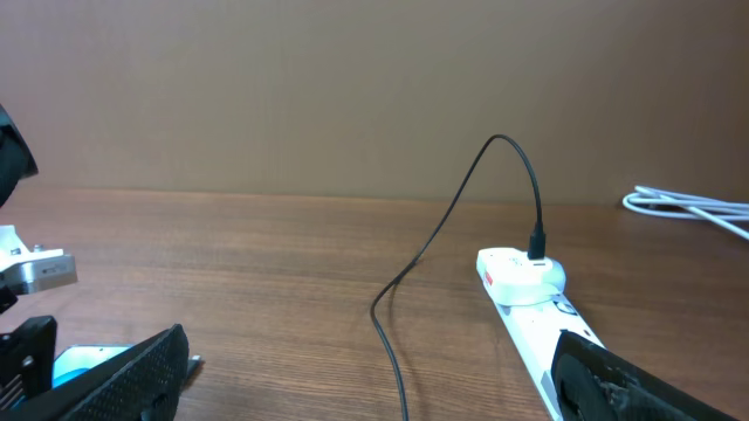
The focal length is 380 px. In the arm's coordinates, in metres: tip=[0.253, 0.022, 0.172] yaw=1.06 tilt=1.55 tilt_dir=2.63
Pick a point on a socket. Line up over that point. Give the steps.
Socket: pixel (541, 350)
Spot straight below the gripper: below the image
Offset right in the image ≈ 0.132 m
Offset up in the image ≈ 0.153 m
Image right, in the arm's axes = (cos(yaw), sin(yaw)) = (cos(1.06), sin(1.06)) = (0.489, 0.872)
Image up, in the arm's axes = (-sin(yaw), cos(yaw)) = (-0.872, 0.489)
Move = offset right × image right + offset up × image up = 0.132 × (0.489, 0.872) + 0.153 × (-0.872, 0.489) = (-0.069, 0.190) m
Goal = tip + move = (0.253, 0.022) + (-0.069, 0.190) = (0.184, 0.212) m
Distance to move = √((-0.069)² + 0.190²) = 0.202 m
Lined up already (within 0.02 m)? 0.202 ≥ 0.02, so no
